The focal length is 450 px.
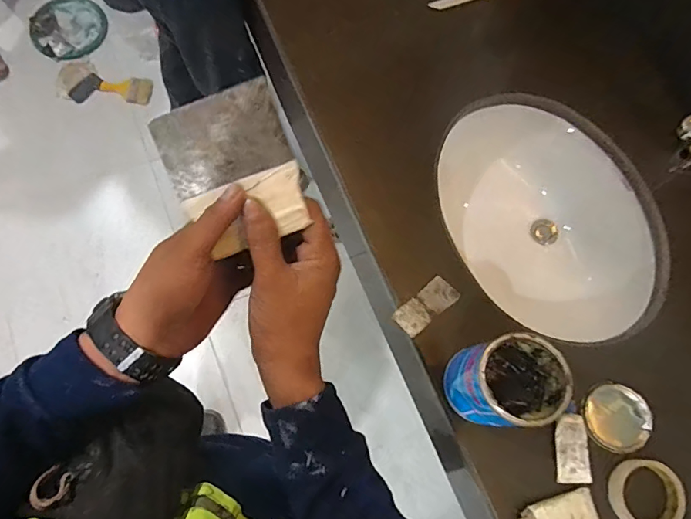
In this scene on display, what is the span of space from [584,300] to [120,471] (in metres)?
0.887

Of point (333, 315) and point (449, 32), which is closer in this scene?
point (449, 32)

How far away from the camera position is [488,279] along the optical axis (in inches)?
36.29

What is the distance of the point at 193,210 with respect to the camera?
0.320 m

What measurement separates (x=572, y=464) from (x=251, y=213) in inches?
23.21

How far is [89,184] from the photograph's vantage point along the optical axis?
5.929ft

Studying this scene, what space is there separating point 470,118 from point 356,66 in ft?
0.801

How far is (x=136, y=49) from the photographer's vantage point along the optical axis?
1.727 meters

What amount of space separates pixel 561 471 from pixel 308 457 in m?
0.476

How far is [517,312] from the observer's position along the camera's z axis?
0.889 metres

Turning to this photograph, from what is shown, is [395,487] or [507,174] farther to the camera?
[395,487]

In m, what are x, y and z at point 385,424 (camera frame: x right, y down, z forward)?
(0.121, 0.525, 1.400)

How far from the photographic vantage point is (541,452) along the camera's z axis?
634 mm

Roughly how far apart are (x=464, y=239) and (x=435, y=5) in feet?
1.446

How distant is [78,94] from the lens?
170.7 centimetres

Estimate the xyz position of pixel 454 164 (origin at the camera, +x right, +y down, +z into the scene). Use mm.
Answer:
(208, -183, 937)

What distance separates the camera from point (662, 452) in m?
0.996

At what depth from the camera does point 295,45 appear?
88.6cm

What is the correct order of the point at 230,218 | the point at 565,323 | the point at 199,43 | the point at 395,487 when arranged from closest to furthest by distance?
1. the point at 230,218
2. the point at 565,323
3. the point at 199,43
4. the point at 395,487

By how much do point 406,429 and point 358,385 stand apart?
0.199 m

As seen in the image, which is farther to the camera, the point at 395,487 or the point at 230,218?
the point at 395,487

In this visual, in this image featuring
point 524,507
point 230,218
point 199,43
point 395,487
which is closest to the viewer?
point 230,218

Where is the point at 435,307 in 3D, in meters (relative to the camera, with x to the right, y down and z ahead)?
(0.133, 0.076, 0.698)
